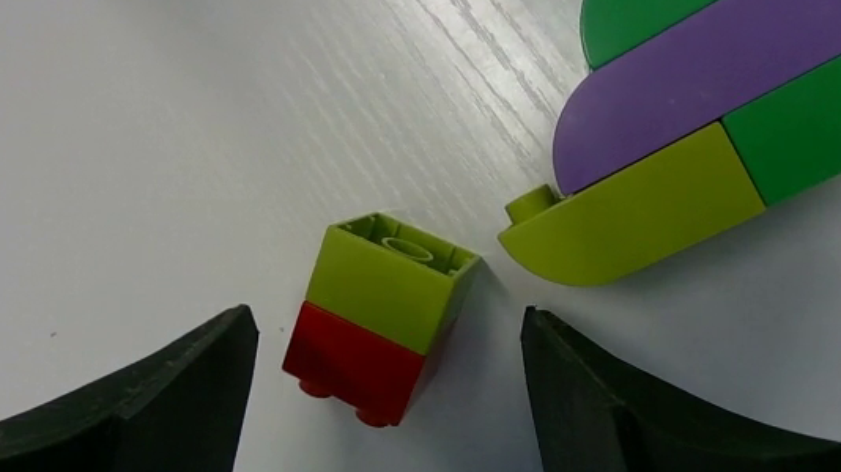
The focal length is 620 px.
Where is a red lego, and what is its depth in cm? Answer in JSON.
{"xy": [340, 361], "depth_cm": 14.3}
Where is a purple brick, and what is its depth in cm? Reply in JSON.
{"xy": [792, 21], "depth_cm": 10.7}
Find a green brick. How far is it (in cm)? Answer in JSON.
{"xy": [389, 277], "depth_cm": 13.7}
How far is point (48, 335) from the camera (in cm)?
20.6
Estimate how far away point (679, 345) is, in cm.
14.9
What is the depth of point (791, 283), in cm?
14.0
